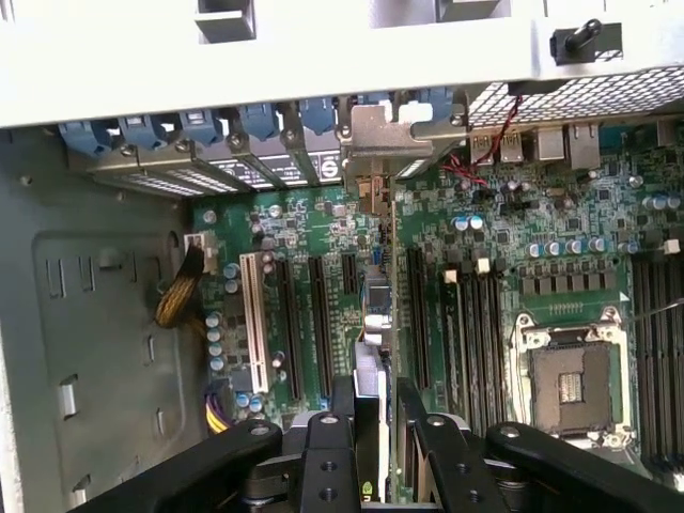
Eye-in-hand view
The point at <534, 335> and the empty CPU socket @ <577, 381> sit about 0.044 m from each other.
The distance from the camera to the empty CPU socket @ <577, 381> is 0.269 m.
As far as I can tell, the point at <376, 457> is 0.130 m from the camera.
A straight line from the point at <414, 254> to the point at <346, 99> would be 0.126 m long.
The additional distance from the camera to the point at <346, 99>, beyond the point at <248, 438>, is 0.053 m.
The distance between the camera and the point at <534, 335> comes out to 0.262 m.
